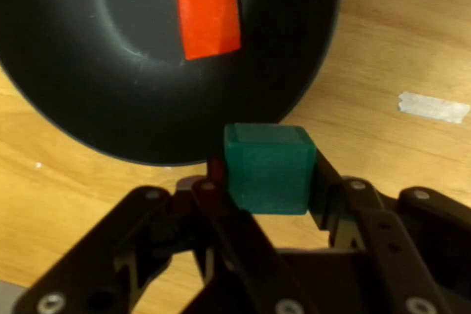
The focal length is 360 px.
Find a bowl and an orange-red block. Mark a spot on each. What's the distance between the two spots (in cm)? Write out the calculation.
Bowl: pixel (70, 97), depth ≈ 22.4 cm
Orange-red block: pixel (209, 16), depth ≈ 22.7 cm
Difference across the image ≈ 10.0 cm
Depth difference = 22.7 − 22.4 = 0.3 cm
Total distance = √(difference across the image² + depth difference²) = √(10.0² + 0.3²) = 10.0 cm
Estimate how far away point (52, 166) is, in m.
0.31
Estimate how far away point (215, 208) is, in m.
0.11
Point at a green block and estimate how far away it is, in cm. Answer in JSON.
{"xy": [270, 176], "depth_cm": 14.2}
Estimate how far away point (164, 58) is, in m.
0.25
